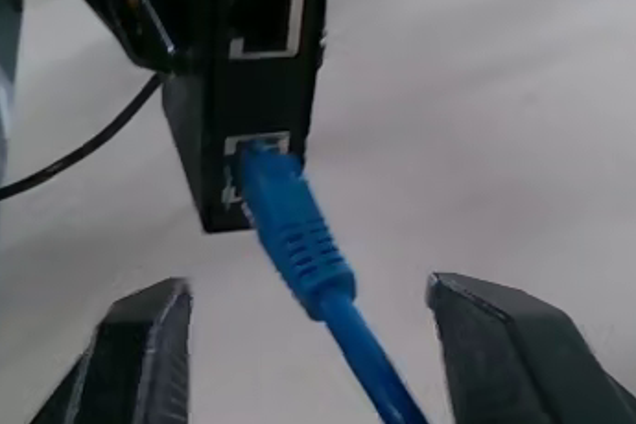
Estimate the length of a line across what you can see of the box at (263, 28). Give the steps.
Real size ≈ 2.3 cm
Edge pixels: (182, 32), (324, 26)
Apparent size = sqrt((324 - 182)^2 + (32 - 26)^2) = 142 px
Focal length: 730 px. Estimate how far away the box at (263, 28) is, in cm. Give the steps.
Distance = focal length * real size / apparent size = 730 * 2.3 / 142 = 11.8 cm
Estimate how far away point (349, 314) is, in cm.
11.0
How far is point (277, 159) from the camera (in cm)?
12.8
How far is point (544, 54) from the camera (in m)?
0.28
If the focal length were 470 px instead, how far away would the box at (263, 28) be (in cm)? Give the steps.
Distance = focal length * real size / apparent size = 470 * 2.3 / 142 = 7.6 cm
